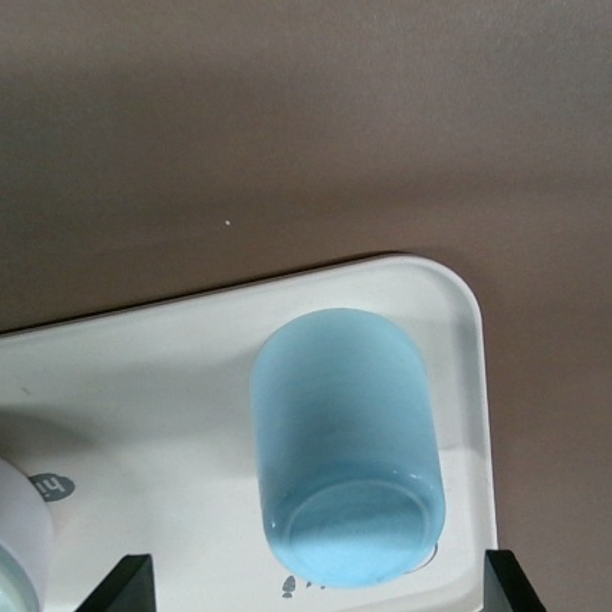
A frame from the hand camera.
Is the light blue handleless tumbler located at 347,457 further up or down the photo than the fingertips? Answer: up
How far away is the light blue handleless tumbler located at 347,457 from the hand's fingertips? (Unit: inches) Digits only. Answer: 1.3
